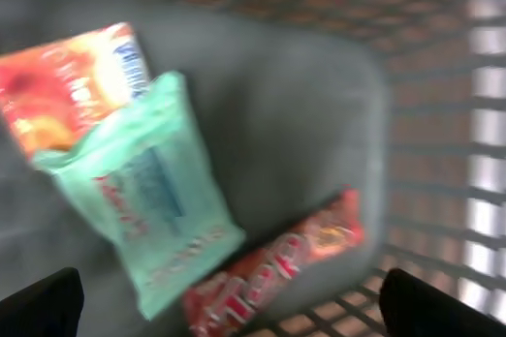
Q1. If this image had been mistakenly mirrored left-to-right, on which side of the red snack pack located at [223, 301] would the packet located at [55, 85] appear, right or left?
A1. right

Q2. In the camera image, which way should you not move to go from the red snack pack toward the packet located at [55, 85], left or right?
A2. right

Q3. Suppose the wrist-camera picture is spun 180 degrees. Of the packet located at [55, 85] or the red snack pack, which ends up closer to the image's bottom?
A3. the packet

